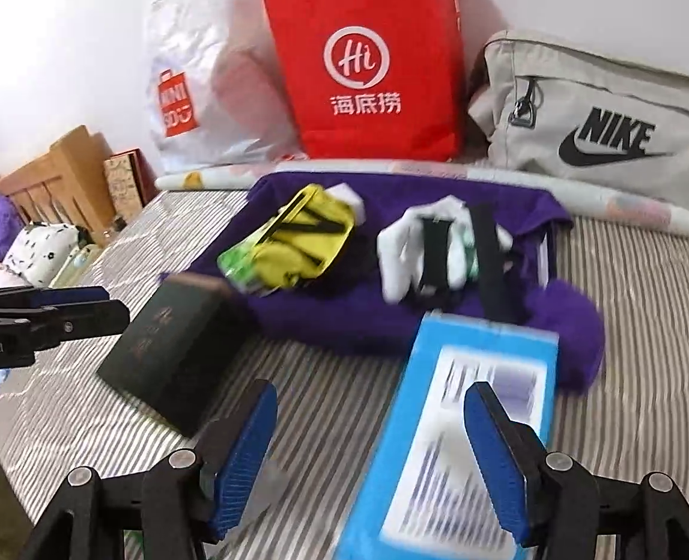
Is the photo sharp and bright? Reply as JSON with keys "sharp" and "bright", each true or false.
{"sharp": false, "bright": true}

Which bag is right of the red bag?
The grey Nike bag

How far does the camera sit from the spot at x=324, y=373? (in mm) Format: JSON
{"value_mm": 284}

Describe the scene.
Black gripper fingers with blue pads reach over a striped cloth surface holding a dark box, a light blue and white box-like item, and a purple fabric-covered container with yellow and white items in it. Behind them, a white plastic bag, a red bag and a grey Nike bag stand against a pale wall. Part of another gripper shows at the left edge.

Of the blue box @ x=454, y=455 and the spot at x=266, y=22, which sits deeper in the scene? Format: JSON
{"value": "spot at x=266, y=22"}

